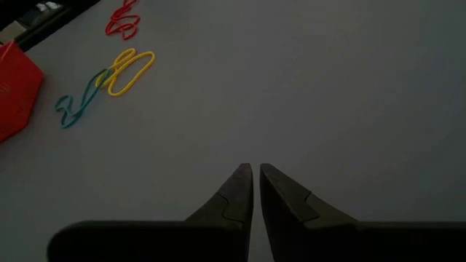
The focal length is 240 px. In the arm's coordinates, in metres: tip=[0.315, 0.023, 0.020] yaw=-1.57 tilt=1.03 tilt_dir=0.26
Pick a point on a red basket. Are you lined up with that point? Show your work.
Red basket: at (22, 75)
Spot straight below the gripper: (277, 196)
Gap right in the image ~ -0.334 m
Gap up in the image ~ 0.209 m
Image right, in the arm's axes = (cos(yaw), sin(yaw)) = (cos(-1.57), sin(-1.57)) = (0.001, -1.000)
Image up, in the arm's axes = (-sin(yaw), cos(yaw)) = (1.000, 0.001)
Move = gap right * image right + gap up * image up = -0.334 * (0.001, -1.000) + 0.209 * (1.000, 0.001) = (0.209, 0.334) m
Goal = tip + move = (0.315, 0.023) + (0.209, 0.334) = (0.524, 0.357) m
Length of the move = sqrt(0.209**2 + 0.334**2) = 0.394 m
Lined up (within 0.02 m)? 0.394 >= 0.02, so no
